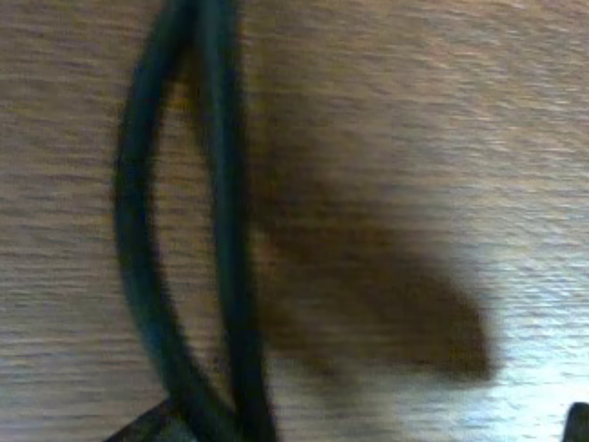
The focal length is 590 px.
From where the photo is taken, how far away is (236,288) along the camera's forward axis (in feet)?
0.314

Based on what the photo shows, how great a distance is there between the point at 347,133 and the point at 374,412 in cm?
5.0

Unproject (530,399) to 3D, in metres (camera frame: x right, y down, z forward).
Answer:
(0.045, 0.034, 0.107)

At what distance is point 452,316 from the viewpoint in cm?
10.4

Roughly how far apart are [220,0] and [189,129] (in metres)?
0.020

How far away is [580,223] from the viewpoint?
0.333 ft

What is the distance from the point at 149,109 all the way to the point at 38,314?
38 mm

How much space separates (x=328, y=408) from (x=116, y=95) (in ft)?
0.207

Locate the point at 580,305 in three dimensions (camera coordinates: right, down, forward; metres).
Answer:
(0.054, 0.016, 0.104)

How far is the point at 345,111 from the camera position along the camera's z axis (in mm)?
97

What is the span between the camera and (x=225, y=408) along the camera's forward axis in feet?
0.313

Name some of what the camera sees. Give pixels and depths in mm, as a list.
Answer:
- table (539, 111): 98 mm

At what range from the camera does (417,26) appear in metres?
0.095

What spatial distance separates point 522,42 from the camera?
0.315ft

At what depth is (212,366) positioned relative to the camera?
10.2 centimetres
